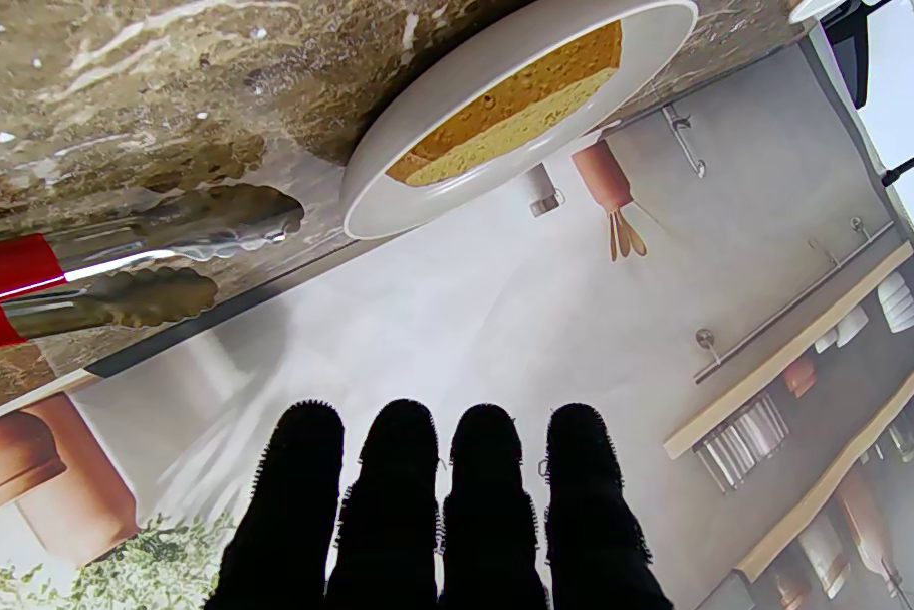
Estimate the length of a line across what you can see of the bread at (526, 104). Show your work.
Real span ≈ 15.3 cm
Edges: (403, 182), (621, 45)
Span in the image = √((621 − 403)² + (182 − 45)²) = 257 px
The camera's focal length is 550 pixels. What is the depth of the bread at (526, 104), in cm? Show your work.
Depth = focal length × real span ÷ span in the image = 550 × 15.3 ÷ 257 = 32.7 cm
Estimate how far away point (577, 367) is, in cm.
77.1
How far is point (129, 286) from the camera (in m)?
0.319
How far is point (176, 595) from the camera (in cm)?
56.1
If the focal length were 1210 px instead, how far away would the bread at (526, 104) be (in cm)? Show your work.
Depth = focal length × real span ÷ span in the image = 1210 × 15.3 ÷ 257 = 72.0 cm
